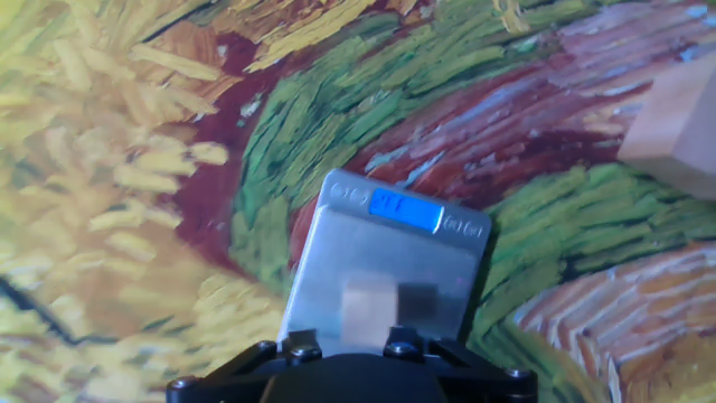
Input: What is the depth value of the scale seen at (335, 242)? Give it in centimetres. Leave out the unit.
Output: 30.8
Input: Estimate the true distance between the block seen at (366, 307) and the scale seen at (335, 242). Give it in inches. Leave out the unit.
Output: 1.9
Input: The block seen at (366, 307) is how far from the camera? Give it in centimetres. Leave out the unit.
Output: 28.0
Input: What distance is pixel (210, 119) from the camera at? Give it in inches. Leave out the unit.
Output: 12.6
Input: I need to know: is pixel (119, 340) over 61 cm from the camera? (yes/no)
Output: No.
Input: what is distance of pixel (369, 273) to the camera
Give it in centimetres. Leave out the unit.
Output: 30.8
